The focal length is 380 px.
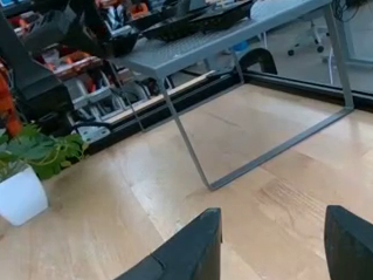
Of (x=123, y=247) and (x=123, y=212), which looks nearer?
(x=123, y=247)

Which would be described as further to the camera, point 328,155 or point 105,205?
point 105,205

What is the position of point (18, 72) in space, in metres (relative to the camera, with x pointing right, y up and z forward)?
(-0.262, 0.106, 0.636)

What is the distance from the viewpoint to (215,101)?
72.2cm

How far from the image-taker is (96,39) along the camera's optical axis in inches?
21.58

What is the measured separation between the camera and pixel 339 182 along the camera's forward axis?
35.9 centimetres

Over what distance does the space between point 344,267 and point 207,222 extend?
0.034 meters

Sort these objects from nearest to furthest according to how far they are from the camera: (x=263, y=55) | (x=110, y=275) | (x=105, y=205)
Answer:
(x=110, y=275) < (x=105, y=205) < (x=263, y=55)

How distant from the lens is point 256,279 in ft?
0.953

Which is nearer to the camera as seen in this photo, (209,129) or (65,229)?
(65,229)

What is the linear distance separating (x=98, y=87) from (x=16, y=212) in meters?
1.743

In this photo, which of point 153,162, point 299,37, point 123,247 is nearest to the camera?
point 123,247

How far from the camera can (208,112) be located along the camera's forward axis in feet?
2.236

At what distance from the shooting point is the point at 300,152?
0.437m

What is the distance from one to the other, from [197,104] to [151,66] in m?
0.345

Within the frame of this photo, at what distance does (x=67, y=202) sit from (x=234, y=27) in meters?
0.342

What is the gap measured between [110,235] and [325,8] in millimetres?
364

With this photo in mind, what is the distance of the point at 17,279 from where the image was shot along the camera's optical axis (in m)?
0.429

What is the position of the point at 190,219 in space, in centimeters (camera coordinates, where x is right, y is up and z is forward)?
(0.5, -8.5, 40.3)

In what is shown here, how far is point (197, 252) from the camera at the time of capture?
7.5 cm

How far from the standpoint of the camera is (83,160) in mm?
701

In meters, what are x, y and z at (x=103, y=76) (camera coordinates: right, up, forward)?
(-0.454, 0.350, 2.205)

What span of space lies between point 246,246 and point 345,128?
0.216 meters
